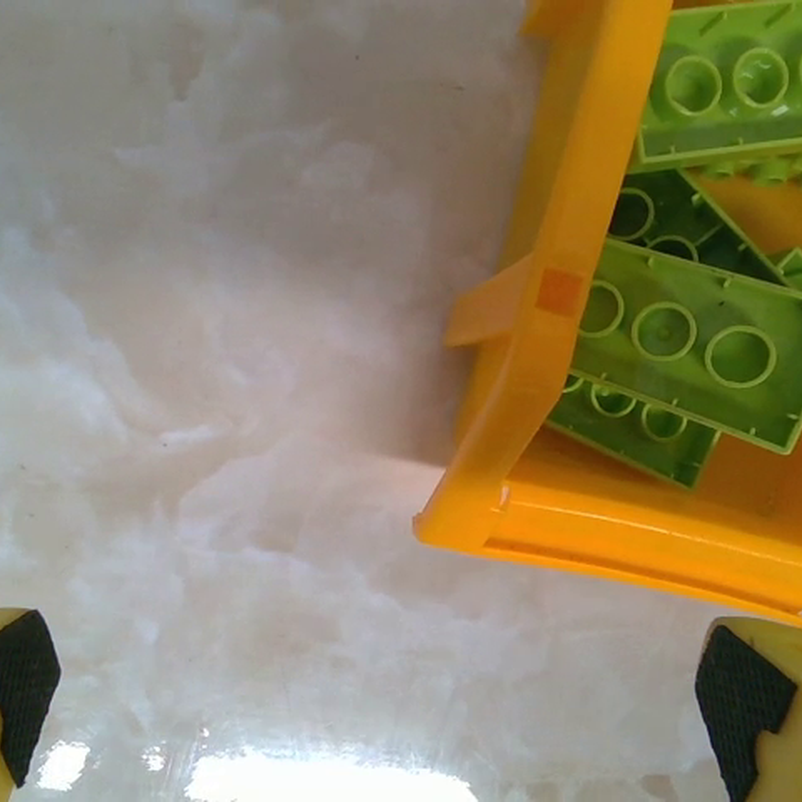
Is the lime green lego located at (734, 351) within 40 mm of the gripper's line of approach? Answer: no
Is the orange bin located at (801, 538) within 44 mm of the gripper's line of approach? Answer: no
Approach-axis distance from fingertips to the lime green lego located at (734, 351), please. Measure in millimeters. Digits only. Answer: 66
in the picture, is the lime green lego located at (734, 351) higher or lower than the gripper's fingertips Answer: higher
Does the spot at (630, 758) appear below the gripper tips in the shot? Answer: yes
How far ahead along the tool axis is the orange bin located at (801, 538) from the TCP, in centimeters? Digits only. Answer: 6.2
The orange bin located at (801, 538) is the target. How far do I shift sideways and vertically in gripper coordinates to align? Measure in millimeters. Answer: right 106; down 28
